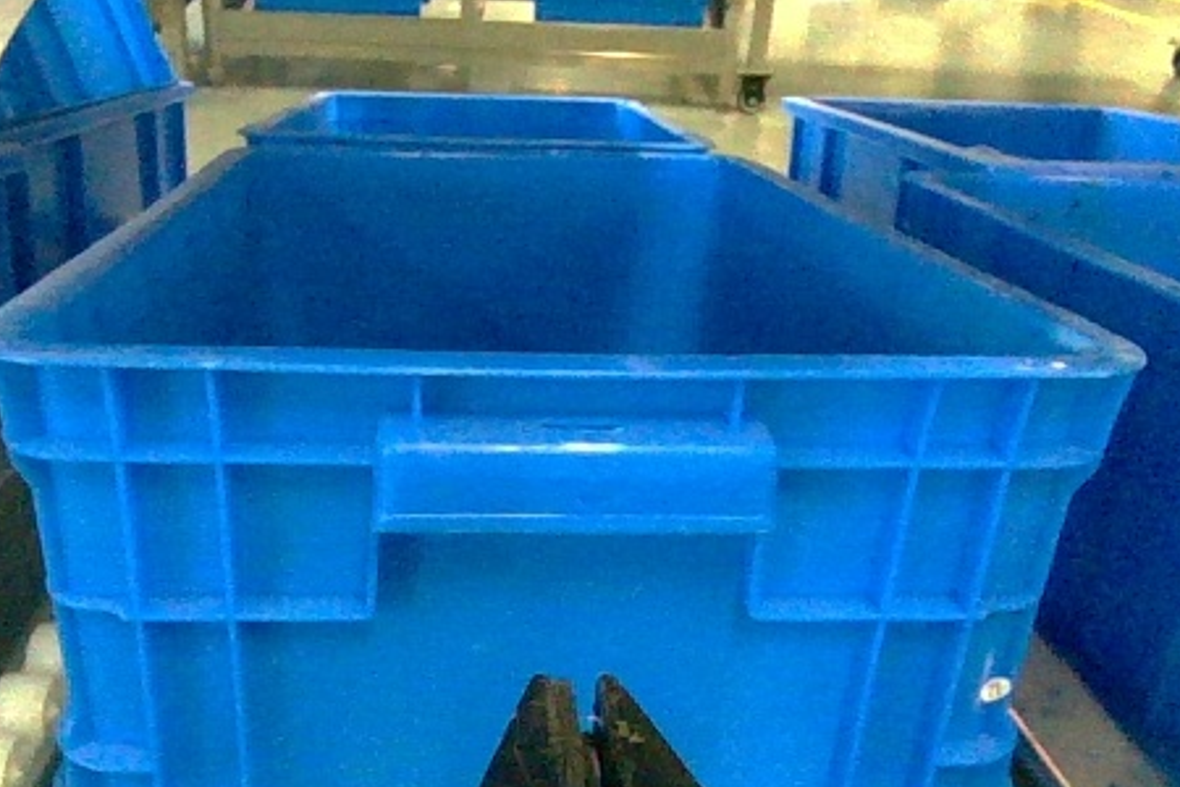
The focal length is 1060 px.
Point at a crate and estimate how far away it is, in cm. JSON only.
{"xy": [389, 436], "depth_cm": 26.7}
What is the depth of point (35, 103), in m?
0.733
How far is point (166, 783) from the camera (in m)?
0.321
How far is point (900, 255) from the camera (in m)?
0.415
